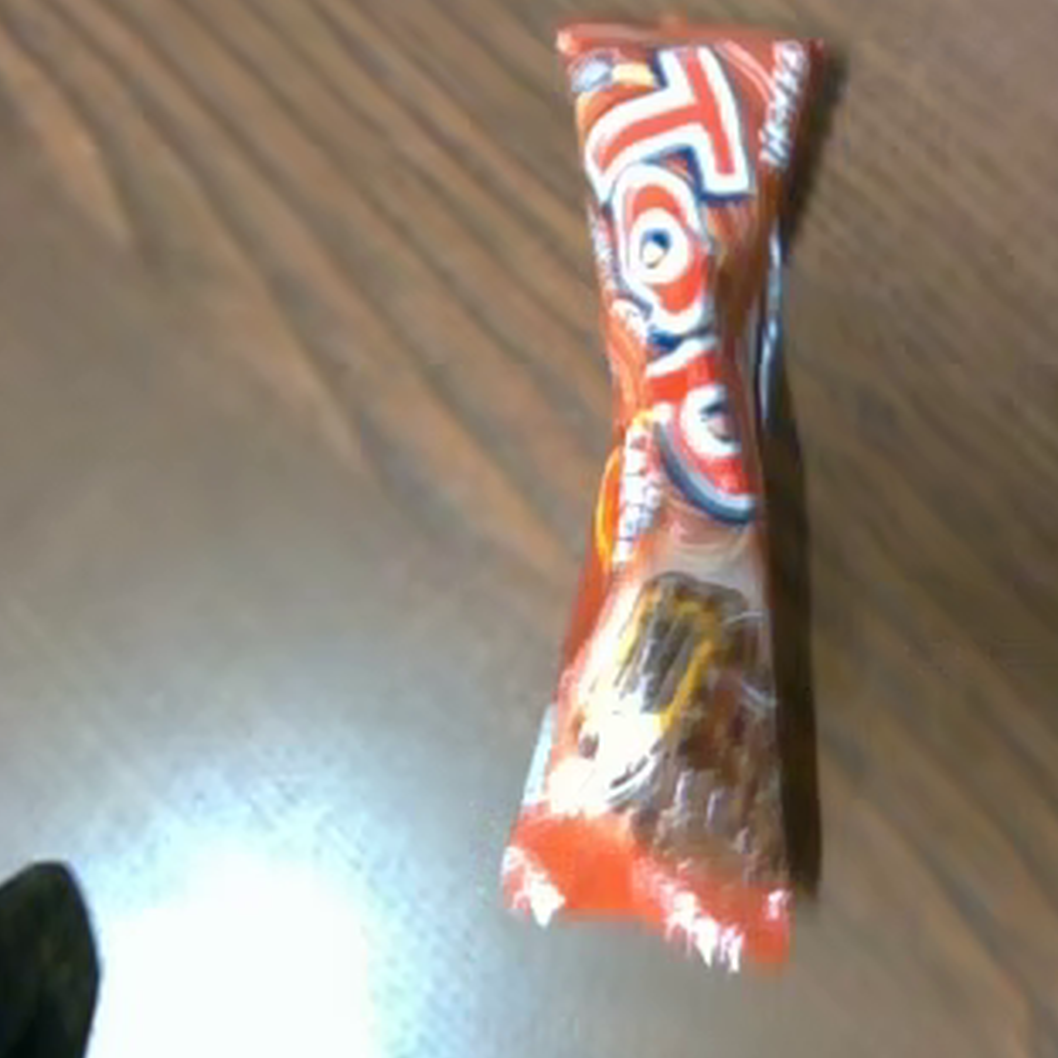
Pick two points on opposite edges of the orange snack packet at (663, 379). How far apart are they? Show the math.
True size ~ 16.7 cm
Edges: (645, 920), (676, 26)
Apparent size = sqrt((676 - 645)**2 + (920 - 26)**2) = 895 px
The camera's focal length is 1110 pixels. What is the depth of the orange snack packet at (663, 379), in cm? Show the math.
Depth = focal length * true size / apparent size = 1110 * 16.7 / 895 = 20.7 cm
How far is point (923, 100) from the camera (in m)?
0.230
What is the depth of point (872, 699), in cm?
21.5
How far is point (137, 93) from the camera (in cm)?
24.8
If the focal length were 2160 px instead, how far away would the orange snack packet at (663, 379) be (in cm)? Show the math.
Depth = focal length * true size / apparent size = 2160 * 16.7 / 895 = 40.3 cm
